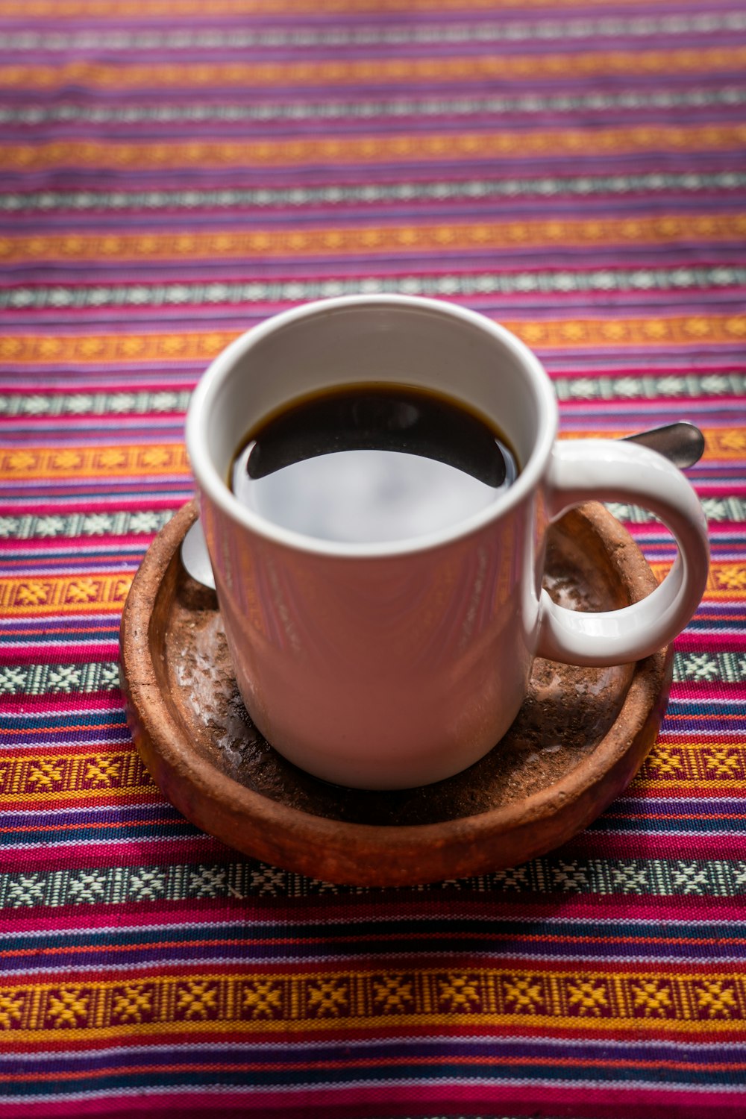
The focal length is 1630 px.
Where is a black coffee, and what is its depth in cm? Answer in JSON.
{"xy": [371, 465], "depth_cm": 38.6}
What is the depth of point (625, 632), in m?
0.38
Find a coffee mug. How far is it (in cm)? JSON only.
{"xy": [432, 595], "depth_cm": 34.1}
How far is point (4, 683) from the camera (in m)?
0.44
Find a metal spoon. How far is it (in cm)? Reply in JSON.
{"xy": [656, 439], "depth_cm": 42.7}
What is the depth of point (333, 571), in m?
0.33
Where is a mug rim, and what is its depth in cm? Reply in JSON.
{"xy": [376, 548], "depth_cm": 33.2}
